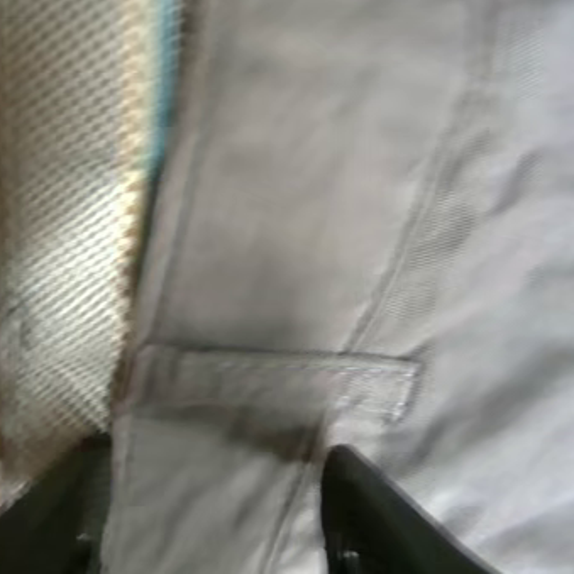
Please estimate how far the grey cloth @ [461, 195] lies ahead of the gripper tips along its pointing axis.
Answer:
About 2.5 centimetres, forward only.
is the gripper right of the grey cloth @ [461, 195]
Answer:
no
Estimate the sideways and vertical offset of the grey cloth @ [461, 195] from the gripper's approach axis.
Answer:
Move 4.5 centimetres to the right and 4.1 centimetres up.
